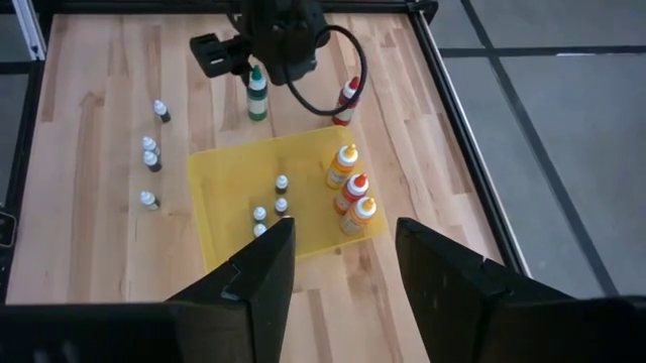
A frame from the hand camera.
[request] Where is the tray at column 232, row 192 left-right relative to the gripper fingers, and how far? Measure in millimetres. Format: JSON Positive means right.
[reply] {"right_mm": -152}
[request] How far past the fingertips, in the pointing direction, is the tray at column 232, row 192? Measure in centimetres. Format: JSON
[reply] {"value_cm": 39.1}
